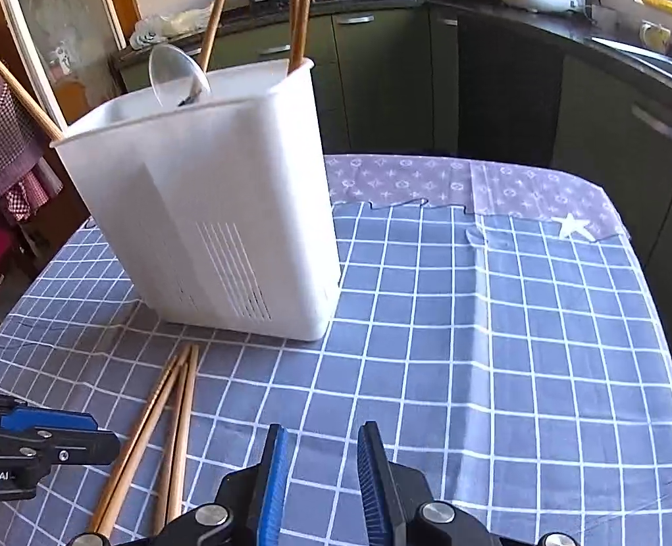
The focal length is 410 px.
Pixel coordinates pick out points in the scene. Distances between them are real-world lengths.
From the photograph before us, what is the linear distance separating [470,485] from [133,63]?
1798 millimetres

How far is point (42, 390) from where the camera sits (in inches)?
9.86

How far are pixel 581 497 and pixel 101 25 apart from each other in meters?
1.967

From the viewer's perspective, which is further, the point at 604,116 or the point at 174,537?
the point at 604,116

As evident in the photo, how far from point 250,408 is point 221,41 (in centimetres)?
160.6

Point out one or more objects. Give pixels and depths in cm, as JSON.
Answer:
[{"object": "spoon", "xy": [176, 75], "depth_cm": 18.7}, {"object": "chopsticks", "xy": [177, 439], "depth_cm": 20.8}, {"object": "bench", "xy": [518, 368], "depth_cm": 21.9}]

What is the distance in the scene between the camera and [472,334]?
23.9 cm

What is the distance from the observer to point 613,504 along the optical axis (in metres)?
0.148

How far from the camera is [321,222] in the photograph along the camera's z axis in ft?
0.712

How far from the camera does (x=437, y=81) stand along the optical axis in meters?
1.592

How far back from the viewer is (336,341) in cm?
25.1

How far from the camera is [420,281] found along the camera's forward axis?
0.282 metres

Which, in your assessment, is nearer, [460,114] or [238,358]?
[238,358]

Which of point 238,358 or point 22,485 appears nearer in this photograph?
point 22,485

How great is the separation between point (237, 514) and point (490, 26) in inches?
52.49

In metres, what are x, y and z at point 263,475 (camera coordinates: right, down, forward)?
(-0.018, 0.050, 0.091)

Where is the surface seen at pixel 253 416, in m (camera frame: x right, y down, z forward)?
(-0.047, 0.081, 0.217)

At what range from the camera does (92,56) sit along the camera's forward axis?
1.195 meters
